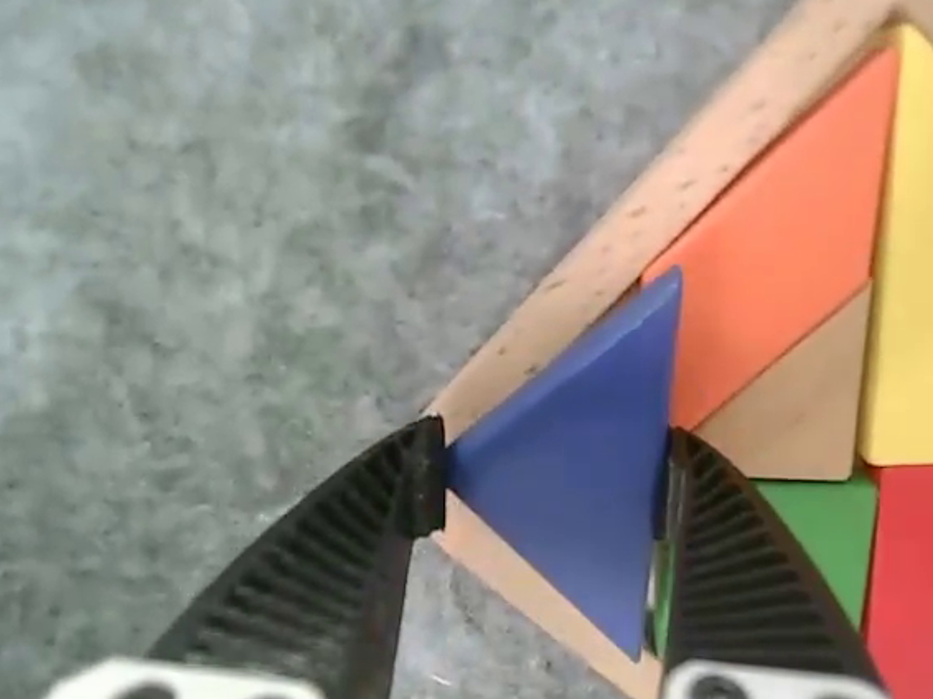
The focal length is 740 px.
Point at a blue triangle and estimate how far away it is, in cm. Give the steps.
Location: (561, 469)
Opposite edges: (459, 439), (662, 464)
Size in pixels = √((662 − 459)² + (464 − 439)²) = 205 px
True size ≈ 3.3 cm
Distance from the camera = focal length × true size ÷ size in pixels = 740 × 3.3 ÷ 205 = 11.9 cm
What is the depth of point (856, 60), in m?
0.113
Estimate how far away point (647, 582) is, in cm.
13.0
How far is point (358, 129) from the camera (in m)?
0.127
